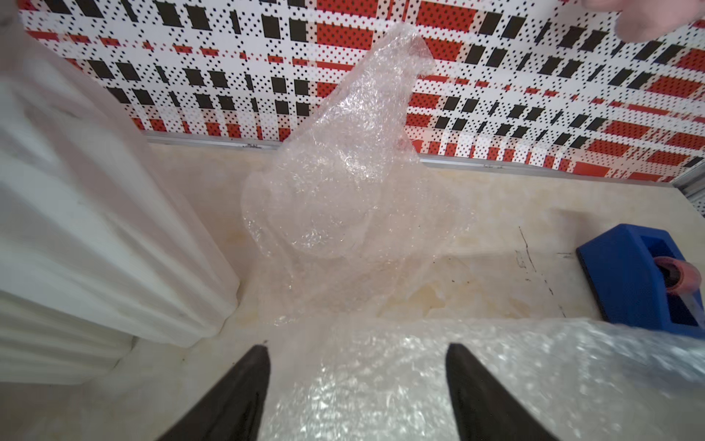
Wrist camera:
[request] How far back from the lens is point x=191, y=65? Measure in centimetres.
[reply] About 31.5 cm.
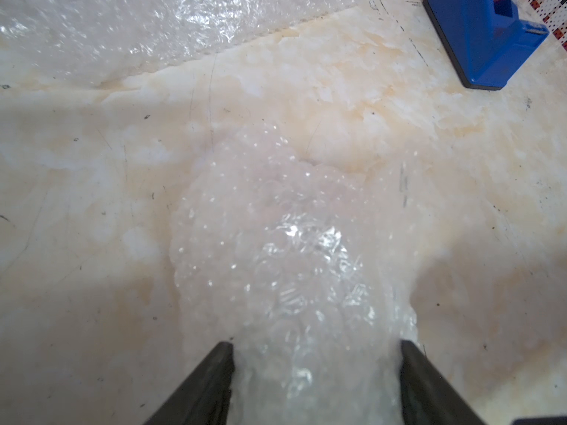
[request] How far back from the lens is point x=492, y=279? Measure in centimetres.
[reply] About 18.7 cm.
